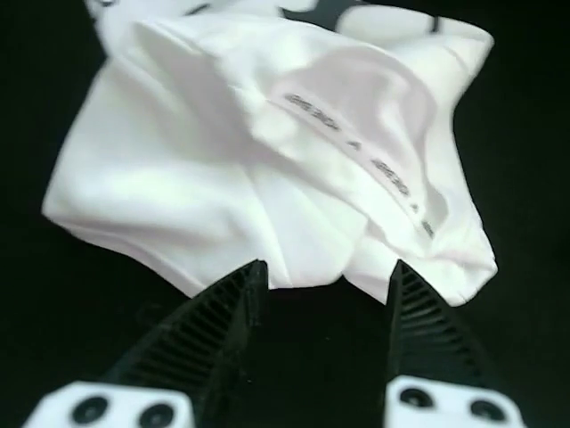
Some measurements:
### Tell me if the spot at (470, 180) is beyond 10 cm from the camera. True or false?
true

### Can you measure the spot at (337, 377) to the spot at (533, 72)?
~19.6 cm

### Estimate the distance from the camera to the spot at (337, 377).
~21.6 cm

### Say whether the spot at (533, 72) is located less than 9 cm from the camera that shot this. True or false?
false

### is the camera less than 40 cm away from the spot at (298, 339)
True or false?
true

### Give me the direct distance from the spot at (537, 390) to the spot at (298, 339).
~13.2 cm

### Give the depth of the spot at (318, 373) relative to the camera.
~21.6 cm

